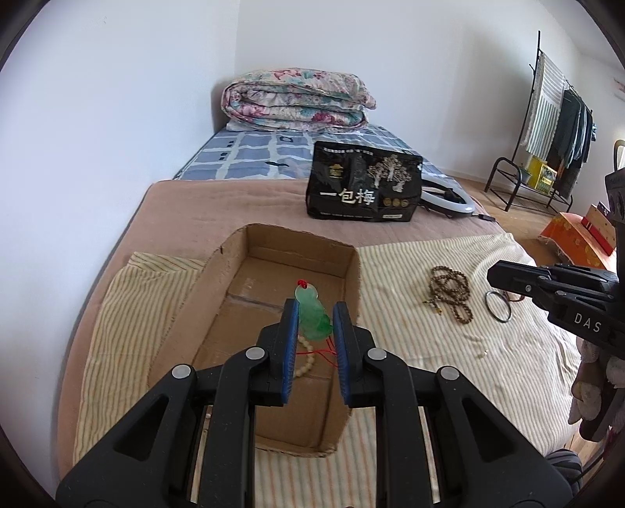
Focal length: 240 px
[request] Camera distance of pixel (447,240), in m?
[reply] 0.455 m.
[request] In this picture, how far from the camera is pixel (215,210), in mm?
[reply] 461 mm.
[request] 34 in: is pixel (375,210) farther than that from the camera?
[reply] No.
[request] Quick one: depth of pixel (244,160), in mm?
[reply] 723 mm.
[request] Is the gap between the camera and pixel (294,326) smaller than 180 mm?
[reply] Yes.
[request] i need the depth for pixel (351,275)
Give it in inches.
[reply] 12.2 in.
